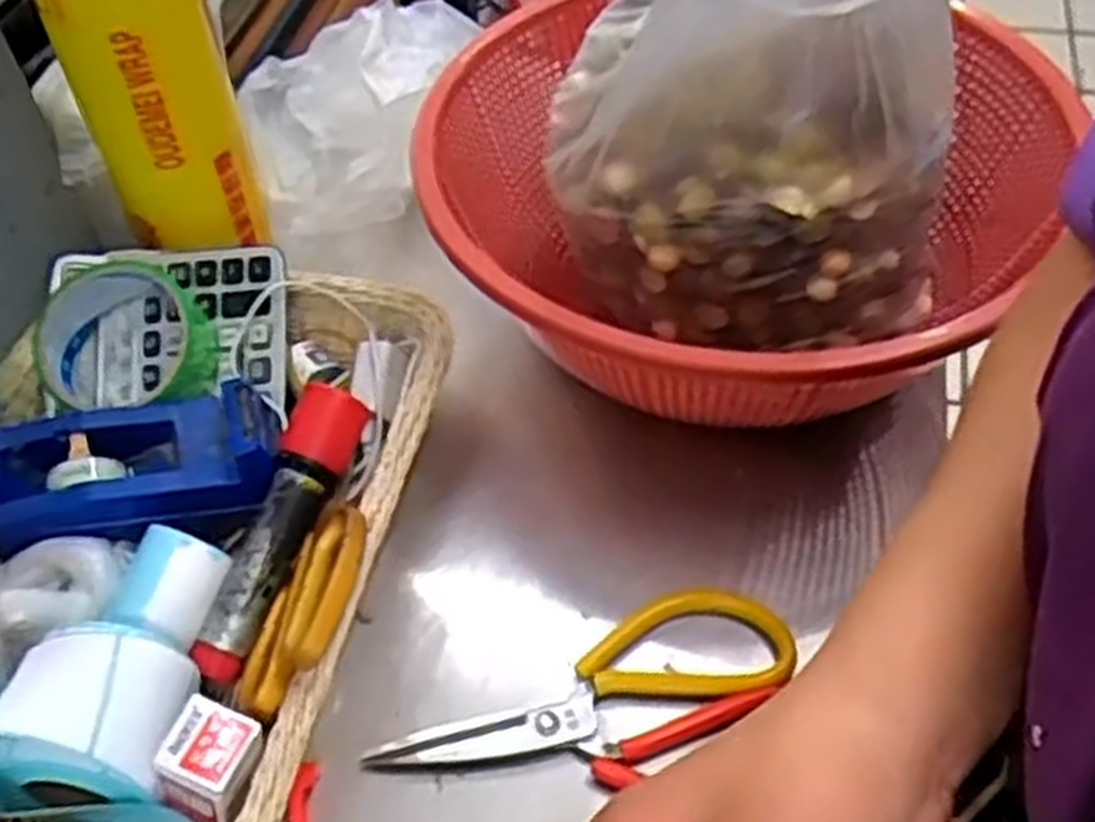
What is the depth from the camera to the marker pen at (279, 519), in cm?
54.9
